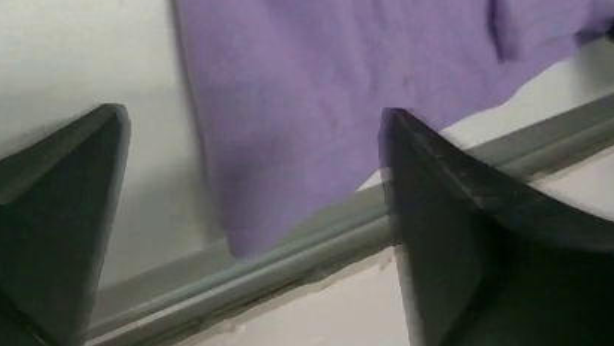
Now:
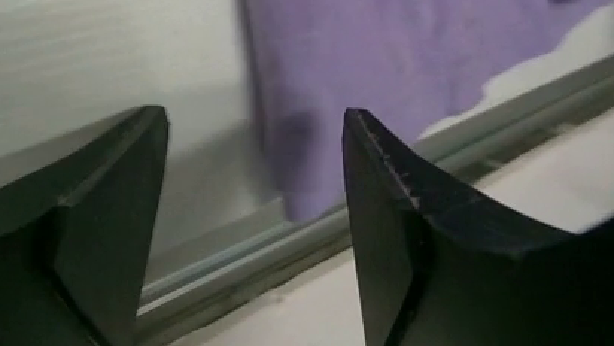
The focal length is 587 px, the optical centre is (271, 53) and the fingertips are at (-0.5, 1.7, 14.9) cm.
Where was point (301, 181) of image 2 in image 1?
[245, 220]
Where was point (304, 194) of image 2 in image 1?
[250, 231]
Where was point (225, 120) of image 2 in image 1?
[170, 171]
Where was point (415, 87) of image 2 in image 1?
[351, 139]
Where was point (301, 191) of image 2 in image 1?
[247, 228]
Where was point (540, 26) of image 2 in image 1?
[486, 82]
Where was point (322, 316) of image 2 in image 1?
out of view
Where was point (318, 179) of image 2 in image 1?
[262, 217]
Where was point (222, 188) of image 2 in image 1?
[170, 229]
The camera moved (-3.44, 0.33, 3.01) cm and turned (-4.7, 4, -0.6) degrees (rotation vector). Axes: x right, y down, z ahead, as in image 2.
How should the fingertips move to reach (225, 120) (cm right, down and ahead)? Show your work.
In image 1: (170, 171)
Lens distortion: small
With the camera's turn undone = (170, 171) rotated by (4.7, -4, 0.6) degrees = (128, 122)
Disparity in x = 128 - 225 = -97 px
Pixels from centre = 128 - 271 = -143 px
Depth = (focal length · move right - pixels from centre · move ahead) / disparity = (587 · (-3.44) - (-143) · 3.01) / (-97) = (-2019.28 - (-430.43)) / (-97) = -1588.85 / (-97) = 16.4 cm
Right of the camera = (x - centre x) · depth / focal length = (225 - 271) · 16.4 / 587 = -1.3 cm
Down from the camera = (y - centre y) · depth / focal length = (120 - 53) · 16.4 / 587 = 1.9 cm
From the fingertips = (right, down, depth) - fingertips = (-1.3, 1.9, 16.4) - (-0.5, 1.7, 14.9) = (-0.8, 0.2, 1.5) cm
Between the fingers? maybe
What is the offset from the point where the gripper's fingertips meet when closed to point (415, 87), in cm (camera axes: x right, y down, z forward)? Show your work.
In image 1: (351, 139)
Lens distortion: small
With the camera's turn undone = (351, 139) rotated by (4.7, -4, 0.6) degrees = (308, 90)
Disparity in x = 308 - 415 = -107 px
Pixels from centre = 308 - 271 = 37 px
Depth = (focal length · move right - pixels from centre · move ahead) / disparity = (587 · (-3.44) - 37 · 3.01) / (-107) = (-2019.28 - 111.37) / (-107) = -2130.65 / (-107) = 19.9 cm
Right of the camera = (x - centre x) · depth / focal length = (415 - 271) · 19.9 / 587 = 4.9 cm
Down from the camera = (y - centre y) · depth / focal length = (87 - 53) · 19.9 / 587 = 1.2 cm
From the fingertips = (right, down, depth) - fingertips = (4.9, 1.2, 19.9) - (-0.5, 1.7, 14.9) = (5.4, -0.5, 5.0) cm
Between the fingers? no
